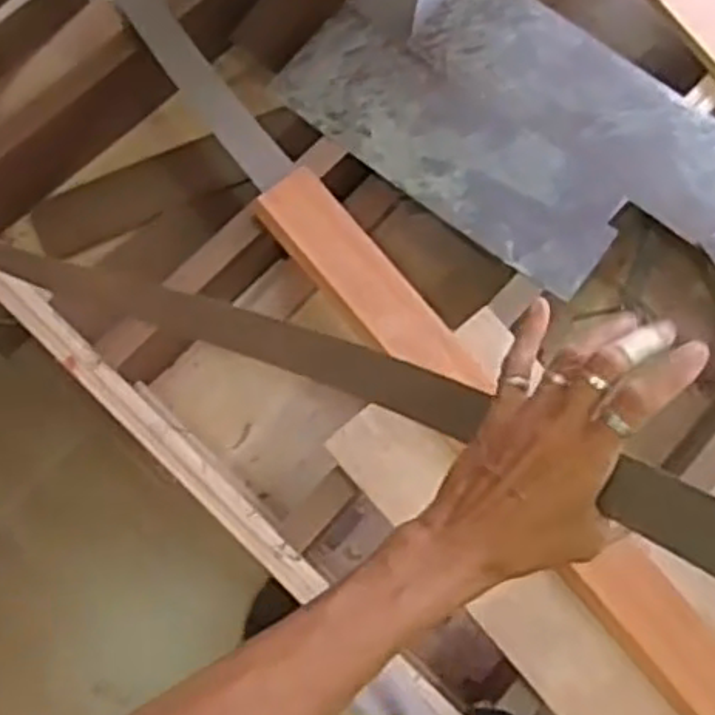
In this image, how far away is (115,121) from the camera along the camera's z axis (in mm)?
1240

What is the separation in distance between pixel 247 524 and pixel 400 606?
23.41 inches

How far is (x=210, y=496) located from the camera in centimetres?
102.5

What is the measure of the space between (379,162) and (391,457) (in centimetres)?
37.2

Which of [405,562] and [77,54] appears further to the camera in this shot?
[77,54]

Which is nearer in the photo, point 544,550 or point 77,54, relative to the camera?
point 544,550

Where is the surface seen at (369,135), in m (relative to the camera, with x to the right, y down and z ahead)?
(0.015, -0.283, 1.155)

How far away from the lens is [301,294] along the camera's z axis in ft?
3.949

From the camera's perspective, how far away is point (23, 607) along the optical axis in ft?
4.571

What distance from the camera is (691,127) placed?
3.838ft

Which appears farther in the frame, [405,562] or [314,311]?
[314,311]

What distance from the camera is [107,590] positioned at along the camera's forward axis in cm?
143.1

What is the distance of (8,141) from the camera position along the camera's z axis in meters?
1.138

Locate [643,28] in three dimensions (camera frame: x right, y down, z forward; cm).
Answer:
(42.2, -48.6, 133.8)

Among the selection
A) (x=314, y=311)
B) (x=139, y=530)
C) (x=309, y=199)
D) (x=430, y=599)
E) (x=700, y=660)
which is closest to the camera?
(x=430, y=599)

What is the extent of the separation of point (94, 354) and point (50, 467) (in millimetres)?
444

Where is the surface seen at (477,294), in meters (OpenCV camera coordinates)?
(0.162, -0.086, 1.228)

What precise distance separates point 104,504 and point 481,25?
0.911 metres

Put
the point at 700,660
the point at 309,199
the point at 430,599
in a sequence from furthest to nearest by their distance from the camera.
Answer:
the point at 309,199, the point at 700,660, the point at 430,599

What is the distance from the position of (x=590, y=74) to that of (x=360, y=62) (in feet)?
1.001

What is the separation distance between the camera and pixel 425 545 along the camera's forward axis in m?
0.466

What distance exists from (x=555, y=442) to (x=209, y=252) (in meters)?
0.729

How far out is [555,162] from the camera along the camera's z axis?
114.4 centimetres
